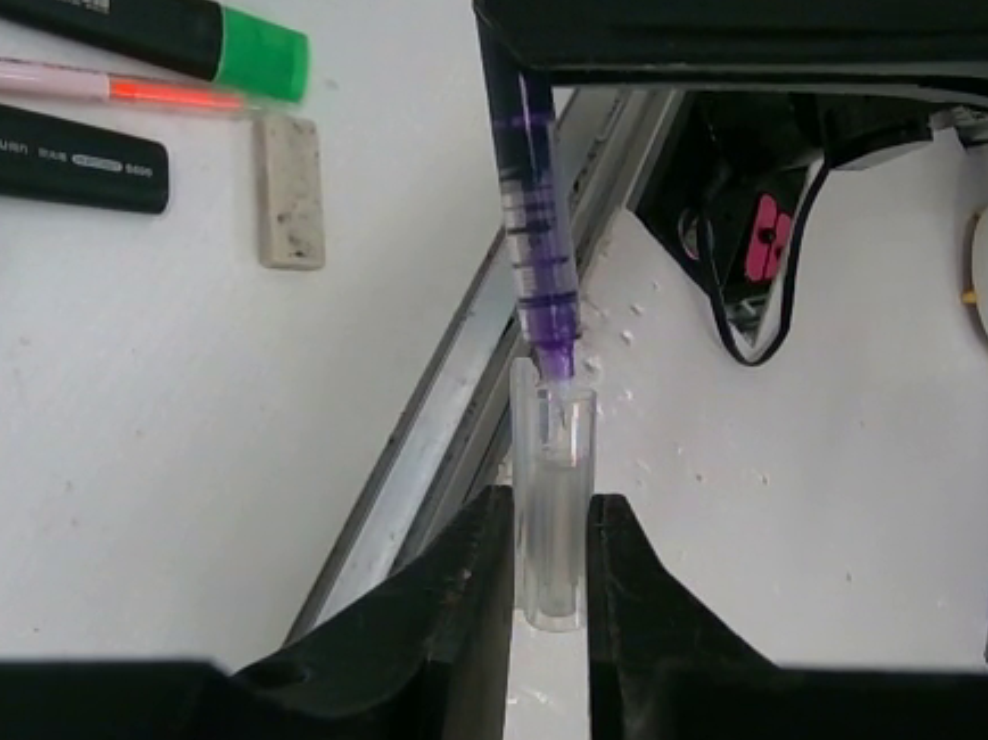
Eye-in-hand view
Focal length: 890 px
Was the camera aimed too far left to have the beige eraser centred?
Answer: no
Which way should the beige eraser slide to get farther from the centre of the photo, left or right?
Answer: left
